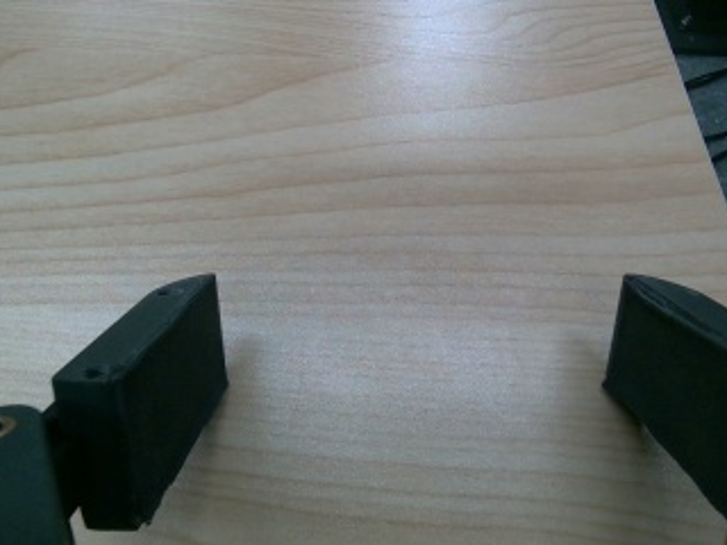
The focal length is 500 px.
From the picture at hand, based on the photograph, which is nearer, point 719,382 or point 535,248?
point 719,382

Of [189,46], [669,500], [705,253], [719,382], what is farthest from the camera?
[189,46]

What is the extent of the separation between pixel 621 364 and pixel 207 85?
129mm

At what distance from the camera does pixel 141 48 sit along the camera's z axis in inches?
6.04

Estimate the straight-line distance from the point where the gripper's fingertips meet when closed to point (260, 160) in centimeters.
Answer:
5.6

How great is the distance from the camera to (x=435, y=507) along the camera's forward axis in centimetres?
9.1

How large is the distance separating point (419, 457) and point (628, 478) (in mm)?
40

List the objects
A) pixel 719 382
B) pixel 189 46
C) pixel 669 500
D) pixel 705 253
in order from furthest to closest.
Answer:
pixel 189 46 > pixel 705 253 > pixel 669 500 > pixel 719 382

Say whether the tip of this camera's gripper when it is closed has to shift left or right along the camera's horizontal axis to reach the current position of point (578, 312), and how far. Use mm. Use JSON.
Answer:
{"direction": "right", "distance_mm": 36}

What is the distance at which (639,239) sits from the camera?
11.5cm

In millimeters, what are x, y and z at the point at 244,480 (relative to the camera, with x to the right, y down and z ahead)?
(-23, 39, 94)

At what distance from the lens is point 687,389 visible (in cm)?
7.0

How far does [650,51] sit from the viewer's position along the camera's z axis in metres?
0.15

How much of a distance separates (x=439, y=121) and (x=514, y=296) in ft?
0.18

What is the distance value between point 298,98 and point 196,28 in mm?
47

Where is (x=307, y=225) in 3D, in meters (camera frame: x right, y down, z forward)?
(-0.013, -0.011, 0.121)

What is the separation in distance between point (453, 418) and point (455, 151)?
7.0 centimetres

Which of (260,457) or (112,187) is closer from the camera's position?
(260,457)

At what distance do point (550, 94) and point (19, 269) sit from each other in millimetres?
145

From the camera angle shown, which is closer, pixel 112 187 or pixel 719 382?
pixel 719 382

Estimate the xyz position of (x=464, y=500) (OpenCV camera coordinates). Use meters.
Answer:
(0.019, 0.043, 0.091)

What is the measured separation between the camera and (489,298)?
0.11 meters

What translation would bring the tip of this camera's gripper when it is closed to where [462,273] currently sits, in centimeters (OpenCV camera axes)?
(1.1, -0.6, 0.1)

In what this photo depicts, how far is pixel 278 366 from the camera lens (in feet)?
0.34

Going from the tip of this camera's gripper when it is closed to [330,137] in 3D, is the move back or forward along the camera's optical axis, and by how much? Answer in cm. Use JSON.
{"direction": "forward", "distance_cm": 2.2}

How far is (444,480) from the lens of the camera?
0.09 m

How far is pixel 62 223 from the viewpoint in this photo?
0.12 m
